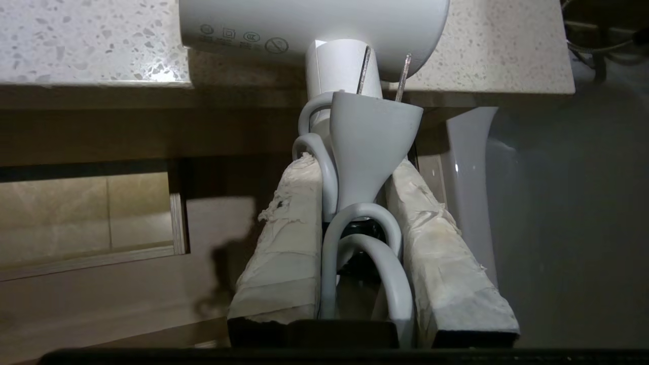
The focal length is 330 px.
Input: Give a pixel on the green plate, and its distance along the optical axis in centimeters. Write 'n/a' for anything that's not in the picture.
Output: n/a
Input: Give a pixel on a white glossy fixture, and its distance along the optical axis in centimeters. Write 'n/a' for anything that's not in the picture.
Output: [471, 168], 45.2 cm
